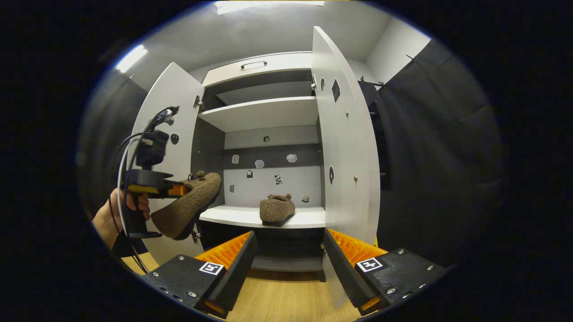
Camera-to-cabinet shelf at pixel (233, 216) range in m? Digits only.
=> 0.480
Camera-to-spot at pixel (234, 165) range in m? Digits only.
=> 0.758
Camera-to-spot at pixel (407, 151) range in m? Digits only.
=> 0.749
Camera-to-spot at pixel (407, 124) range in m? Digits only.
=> 0.739
